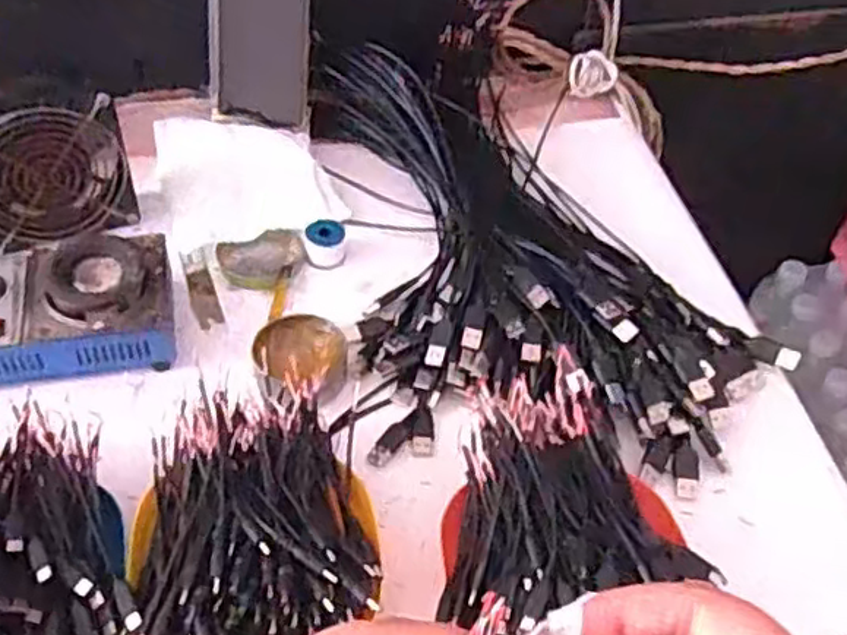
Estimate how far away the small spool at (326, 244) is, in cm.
67.4
